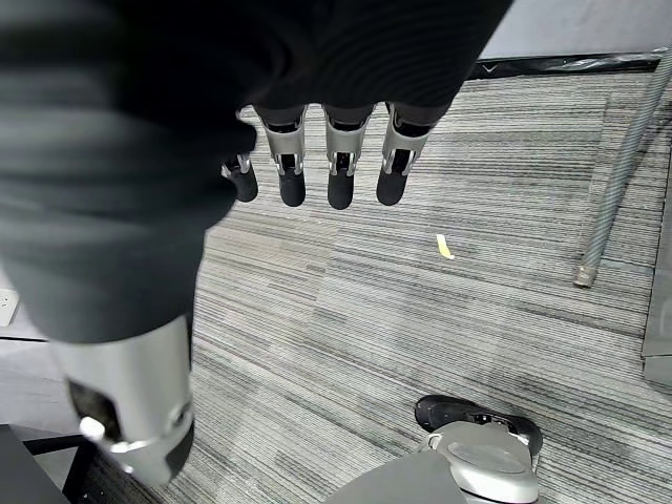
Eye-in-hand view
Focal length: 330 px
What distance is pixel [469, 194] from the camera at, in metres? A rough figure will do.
0.66 m
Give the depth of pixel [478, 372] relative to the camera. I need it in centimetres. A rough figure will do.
57 cm
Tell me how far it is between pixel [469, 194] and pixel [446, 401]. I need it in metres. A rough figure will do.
0.39 m
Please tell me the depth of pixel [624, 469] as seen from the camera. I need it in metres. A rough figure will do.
0.46 m
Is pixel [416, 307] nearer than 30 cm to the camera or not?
no
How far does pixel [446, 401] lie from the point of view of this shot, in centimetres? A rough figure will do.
56 cm
